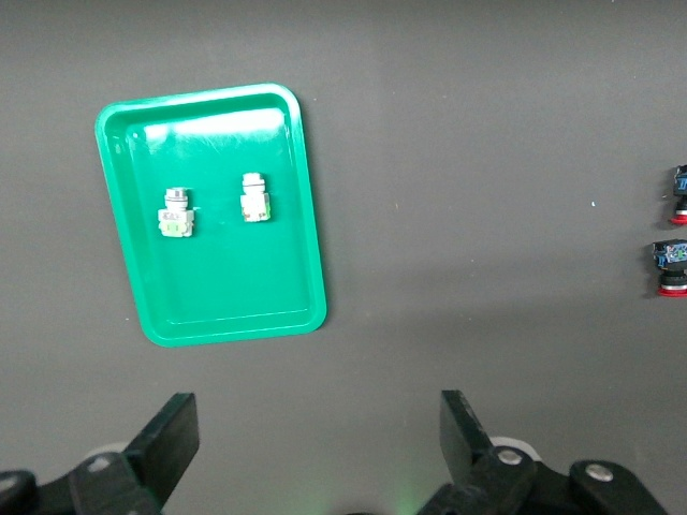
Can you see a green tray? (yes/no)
yes
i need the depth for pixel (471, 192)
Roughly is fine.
22 inches
